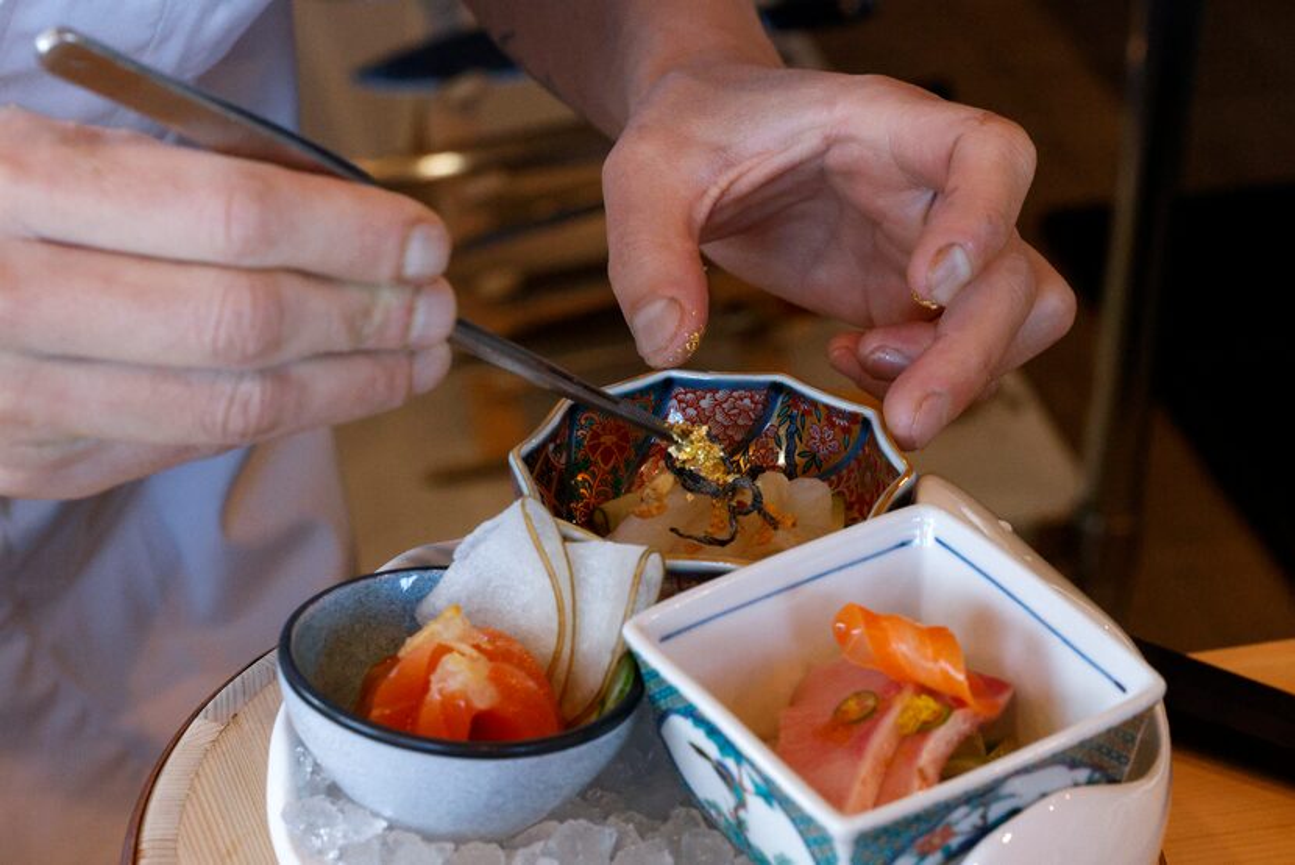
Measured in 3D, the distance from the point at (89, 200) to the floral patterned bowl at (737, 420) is 19 cm.
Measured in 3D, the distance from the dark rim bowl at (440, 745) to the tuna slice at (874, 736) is 8 cm.
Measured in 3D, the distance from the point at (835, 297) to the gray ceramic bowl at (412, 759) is 24 cm.
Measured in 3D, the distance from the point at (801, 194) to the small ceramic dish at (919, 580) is 16 cm.
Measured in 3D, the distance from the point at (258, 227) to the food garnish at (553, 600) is 10 cm.
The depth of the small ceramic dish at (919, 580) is 46 cm.
